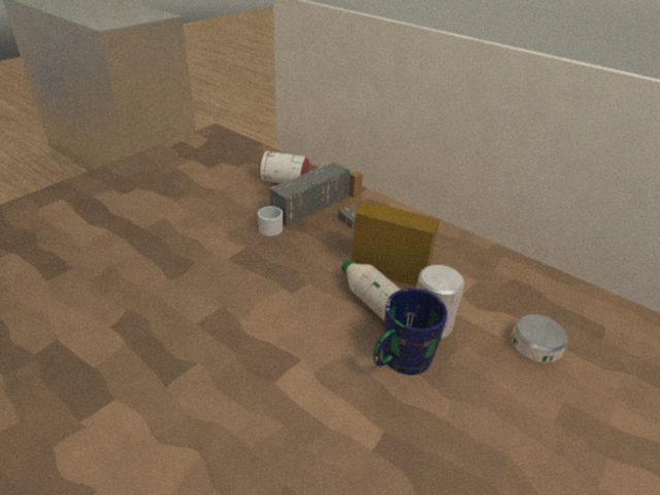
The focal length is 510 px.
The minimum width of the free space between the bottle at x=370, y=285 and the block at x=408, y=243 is 1.9 centimeters.
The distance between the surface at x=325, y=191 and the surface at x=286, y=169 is 12.5 centimeters.
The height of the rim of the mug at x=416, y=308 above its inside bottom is 10.5 centimeters.
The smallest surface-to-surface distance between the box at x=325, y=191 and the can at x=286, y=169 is 3.3 centimeters.
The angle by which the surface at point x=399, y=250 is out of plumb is 0°.
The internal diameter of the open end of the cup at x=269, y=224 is 4.6 centimeters.
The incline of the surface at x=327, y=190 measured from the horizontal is 90°.
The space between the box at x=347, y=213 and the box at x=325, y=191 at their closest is 5.2 centimeters.
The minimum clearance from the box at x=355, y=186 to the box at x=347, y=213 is 8.2 centimeters.
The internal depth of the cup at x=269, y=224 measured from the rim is 3.8 centimeters.
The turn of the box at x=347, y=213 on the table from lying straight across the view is 56°.
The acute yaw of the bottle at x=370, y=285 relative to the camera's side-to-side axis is 55°.
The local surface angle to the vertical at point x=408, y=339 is 1°.
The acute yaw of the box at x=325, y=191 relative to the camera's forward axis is 44°.
